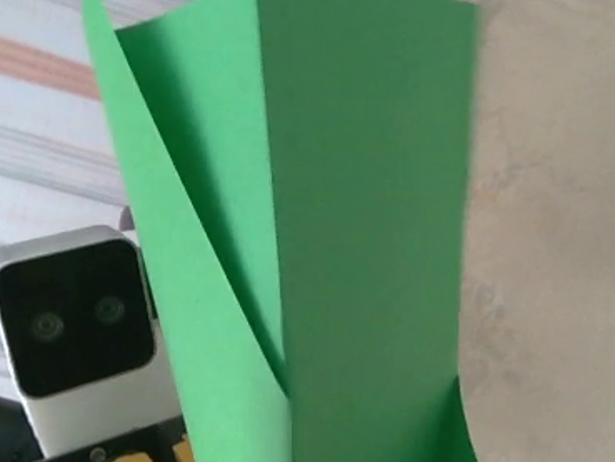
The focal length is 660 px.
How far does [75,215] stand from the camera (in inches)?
27.11

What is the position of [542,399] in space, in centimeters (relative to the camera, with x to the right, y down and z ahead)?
(14.9, 10.8, 42.3)

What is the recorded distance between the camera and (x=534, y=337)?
44.8cm

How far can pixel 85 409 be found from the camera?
186mm

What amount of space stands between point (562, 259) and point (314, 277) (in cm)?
38.3

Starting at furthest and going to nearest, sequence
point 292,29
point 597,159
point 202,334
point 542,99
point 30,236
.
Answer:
point 30,236 > point 542,99 > point 597,159 > point 202,334 > point 292,29

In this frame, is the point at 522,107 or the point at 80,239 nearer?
the point at 80,239

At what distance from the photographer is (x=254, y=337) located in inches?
4.07

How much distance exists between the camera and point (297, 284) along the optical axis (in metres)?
0.10

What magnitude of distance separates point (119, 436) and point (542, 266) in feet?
1.16

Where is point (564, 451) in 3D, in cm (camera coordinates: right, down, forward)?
(15.2, 13.1, 39.1)

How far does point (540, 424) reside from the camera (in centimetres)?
41.8

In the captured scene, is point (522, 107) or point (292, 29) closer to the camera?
point (292, 29)

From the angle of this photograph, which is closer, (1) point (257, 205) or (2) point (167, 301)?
(1) point (257, 205)

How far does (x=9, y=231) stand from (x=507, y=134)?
1.627 ft

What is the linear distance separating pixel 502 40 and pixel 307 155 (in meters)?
0.56

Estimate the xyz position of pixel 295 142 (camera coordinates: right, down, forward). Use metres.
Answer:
(-0.002, -0.012, 0.095)

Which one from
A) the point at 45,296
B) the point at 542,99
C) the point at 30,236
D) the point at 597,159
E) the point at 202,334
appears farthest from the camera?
the point at 30,236

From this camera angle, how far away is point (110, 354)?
18.8cm

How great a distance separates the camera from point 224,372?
0.11 meters

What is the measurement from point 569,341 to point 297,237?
36.5 centimetres

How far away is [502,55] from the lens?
23.72 inches

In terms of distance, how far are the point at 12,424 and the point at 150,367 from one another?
0.09 m
